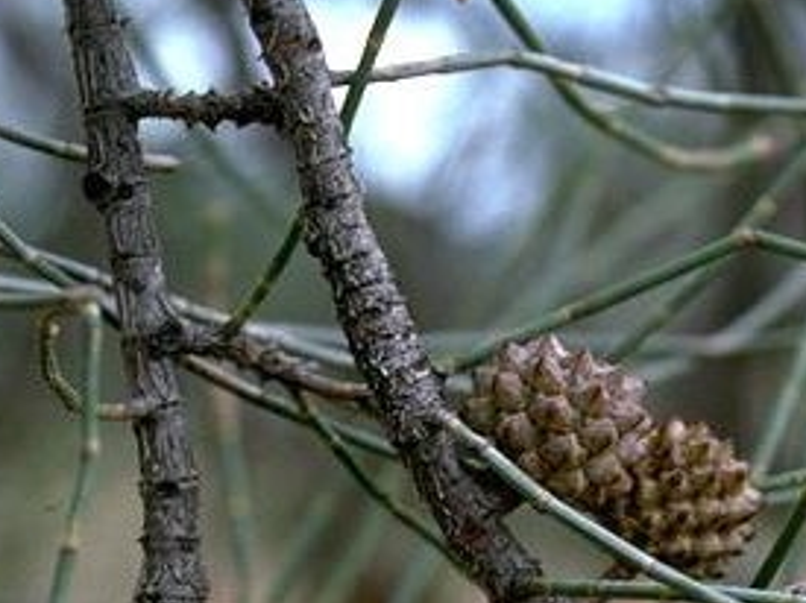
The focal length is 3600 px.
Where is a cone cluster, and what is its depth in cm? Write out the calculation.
Location: (616, 452)
Edges: (485, 367), (748, 540)
Size in pixels = √((748 - 485)² + (540 - 367)²) = 315 px
Actual size ≈ 2.8 cm
Distance = focal length × actual size / size in pixels = 3600 × 2.8 / 315 = 32.0 cm
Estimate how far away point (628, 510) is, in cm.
31.7
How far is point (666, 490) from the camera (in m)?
0.317
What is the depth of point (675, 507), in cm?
31.7
